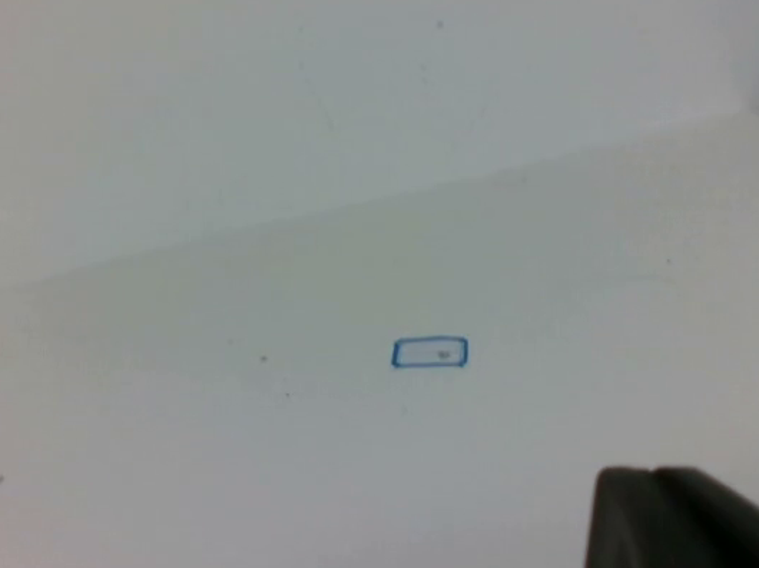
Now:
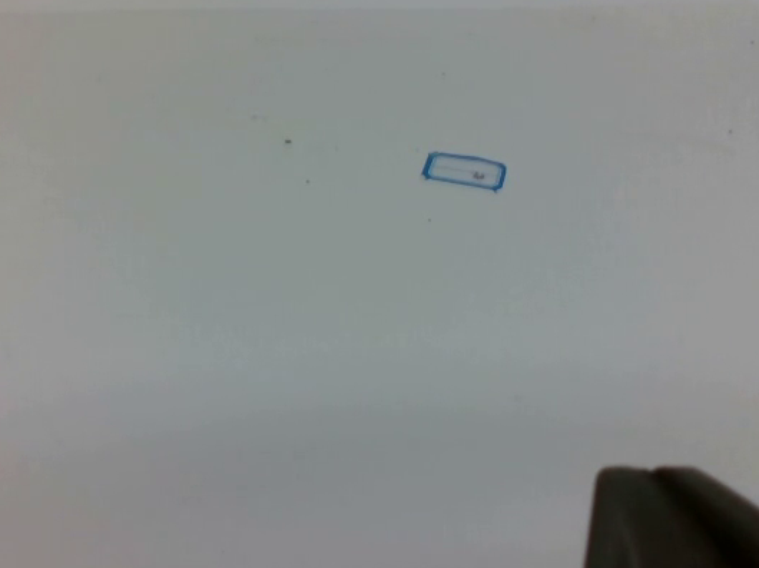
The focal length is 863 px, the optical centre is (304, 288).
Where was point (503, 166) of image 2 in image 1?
[465, 340]
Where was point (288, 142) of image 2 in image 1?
[265, 359]
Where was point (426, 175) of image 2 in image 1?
[395, 364]
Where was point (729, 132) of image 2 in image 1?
[668, 261]
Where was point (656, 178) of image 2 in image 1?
[608, 322]
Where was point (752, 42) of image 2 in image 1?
[673, 166]
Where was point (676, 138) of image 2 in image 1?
[620, 277]
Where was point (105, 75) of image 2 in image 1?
[89, 327]
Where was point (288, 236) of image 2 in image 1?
[277, 455]
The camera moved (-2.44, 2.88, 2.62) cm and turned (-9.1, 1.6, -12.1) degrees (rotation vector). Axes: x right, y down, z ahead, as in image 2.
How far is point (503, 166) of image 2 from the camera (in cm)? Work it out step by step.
Match in image 1: (465, 340)
Lens distortion: small
Corrected for the turn = (465, 340) rotated by (9.1, -1.6, 12.1) degrees = (440, 234)
Parallax in y = 234 - 166 = 68 px
Pixels from centre = 234 - 288 = -54 px
Depth = (focal length * move down - pixels from centre * move ahead) / parallax = (863 * 2.88 - (-54) * 2.62) / 68 = (2485.44 - (-141.48)) / 68 = 2626.92 / 68 = 38.6 cm
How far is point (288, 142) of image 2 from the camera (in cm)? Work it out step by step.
Match in image 1: (265, 359)
Lens distortion: small
Corrected for the turn = (265, 359) rotated by (9.1, -1.6, 12.1) degrees = (241, 210)
Parallax in y = 210 - 142 = 68 px
Pixels from centre = 210 - 288 = -78 px
Depth = (focal length * move down - pixels from centre * move ahead) / parallax = (863 * 2.88 - (-78) * 2.62) / 68 = (2485.44 - (-204.36)) / 68 = 2689.8 / 68 = 39.6 cm
